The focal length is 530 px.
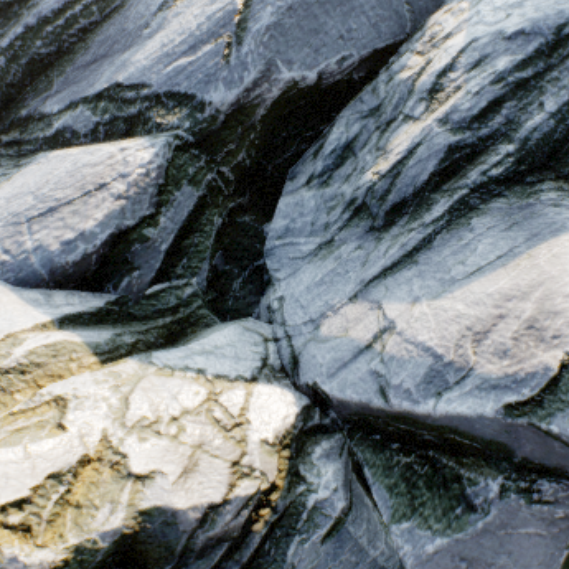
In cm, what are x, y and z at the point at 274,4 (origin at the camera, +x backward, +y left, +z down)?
(-637, 13, -362)

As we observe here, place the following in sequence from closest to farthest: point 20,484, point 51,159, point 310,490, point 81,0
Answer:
point 20,484, point 310,490, point 51,159, point 81,0

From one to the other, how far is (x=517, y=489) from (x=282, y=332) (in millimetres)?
2712

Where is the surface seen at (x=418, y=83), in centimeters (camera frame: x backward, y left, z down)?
(-599, -161, -243)

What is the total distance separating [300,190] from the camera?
23.1 ft

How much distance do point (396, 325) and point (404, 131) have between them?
8.23ft

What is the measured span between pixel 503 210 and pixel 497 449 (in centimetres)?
217

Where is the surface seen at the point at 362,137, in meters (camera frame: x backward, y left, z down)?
(-6.56, -1.01, -1.91)

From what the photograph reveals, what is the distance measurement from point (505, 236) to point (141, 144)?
13.8 ft

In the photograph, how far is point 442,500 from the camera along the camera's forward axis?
4147mm

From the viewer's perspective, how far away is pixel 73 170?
6.42 meters

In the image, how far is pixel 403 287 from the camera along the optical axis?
16.4 ft

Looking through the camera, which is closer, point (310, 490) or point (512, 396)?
point (512, 396)

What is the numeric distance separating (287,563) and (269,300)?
271cm

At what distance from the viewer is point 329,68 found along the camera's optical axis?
21.7ft

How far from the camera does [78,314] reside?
18.4 feet

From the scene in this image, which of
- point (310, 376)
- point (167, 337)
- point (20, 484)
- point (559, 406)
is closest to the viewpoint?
point (559, 406)

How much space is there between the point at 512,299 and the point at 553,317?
38 cm

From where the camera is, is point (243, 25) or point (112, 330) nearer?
point (112, 330)

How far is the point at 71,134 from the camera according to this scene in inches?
320

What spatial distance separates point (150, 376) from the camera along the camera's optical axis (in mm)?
5121

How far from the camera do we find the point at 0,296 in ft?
18.0
